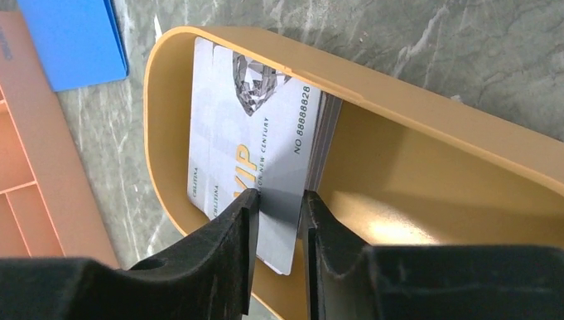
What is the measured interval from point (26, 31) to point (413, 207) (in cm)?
39.5

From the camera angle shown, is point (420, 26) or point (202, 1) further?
point (202, 1)

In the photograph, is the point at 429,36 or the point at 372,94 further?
the point at 429,36

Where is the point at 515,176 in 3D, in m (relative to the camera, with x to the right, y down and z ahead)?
(0.076, 0.006, 0.114)

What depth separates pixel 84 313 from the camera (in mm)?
35

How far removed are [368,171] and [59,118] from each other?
337mm

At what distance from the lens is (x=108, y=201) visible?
1.153 ft

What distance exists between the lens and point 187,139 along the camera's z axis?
186 mm

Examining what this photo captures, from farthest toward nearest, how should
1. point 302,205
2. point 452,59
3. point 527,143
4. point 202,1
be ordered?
point 202,1
point 302,205
point 452,59
point 527,143

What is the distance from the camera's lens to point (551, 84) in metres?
0.102

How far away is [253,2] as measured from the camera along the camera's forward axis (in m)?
0.167

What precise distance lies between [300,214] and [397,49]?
0.243ft

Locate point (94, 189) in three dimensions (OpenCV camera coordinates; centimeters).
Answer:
(-19.0, 3.0, 36.9)

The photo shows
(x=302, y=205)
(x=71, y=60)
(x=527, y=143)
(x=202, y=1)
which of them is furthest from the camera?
(x=71, y=60)

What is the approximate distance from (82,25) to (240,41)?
20.6 cm

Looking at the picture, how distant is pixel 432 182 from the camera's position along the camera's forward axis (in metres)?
0.133

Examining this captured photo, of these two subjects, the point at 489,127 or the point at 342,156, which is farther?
the point at 342,156

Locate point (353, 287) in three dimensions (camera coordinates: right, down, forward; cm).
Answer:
(0.8, 1.5, 4.2)

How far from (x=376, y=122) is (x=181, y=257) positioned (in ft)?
0.301

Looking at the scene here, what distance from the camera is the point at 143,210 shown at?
0.307 m

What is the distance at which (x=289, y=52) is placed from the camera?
0.127m

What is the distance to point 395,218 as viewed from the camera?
0.478 feet

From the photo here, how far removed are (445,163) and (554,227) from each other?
0.038 meters
